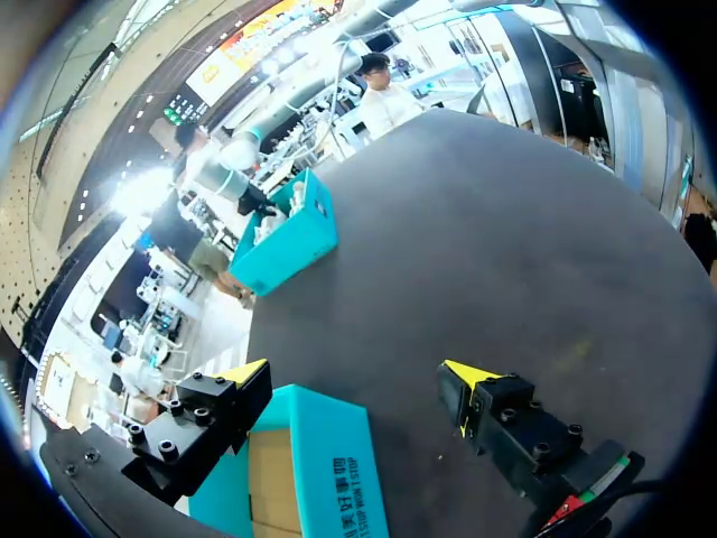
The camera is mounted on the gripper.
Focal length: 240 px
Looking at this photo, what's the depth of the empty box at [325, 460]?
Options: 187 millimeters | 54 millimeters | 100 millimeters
187 millimeters
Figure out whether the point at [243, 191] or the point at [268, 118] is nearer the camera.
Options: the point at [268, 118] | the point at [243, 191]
the point at [268, 118]
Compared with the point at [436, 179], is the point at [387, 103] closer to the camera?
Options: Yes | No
No
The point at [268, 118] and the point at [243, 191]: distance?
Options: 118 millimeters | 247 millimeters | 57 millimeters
247 millimeters
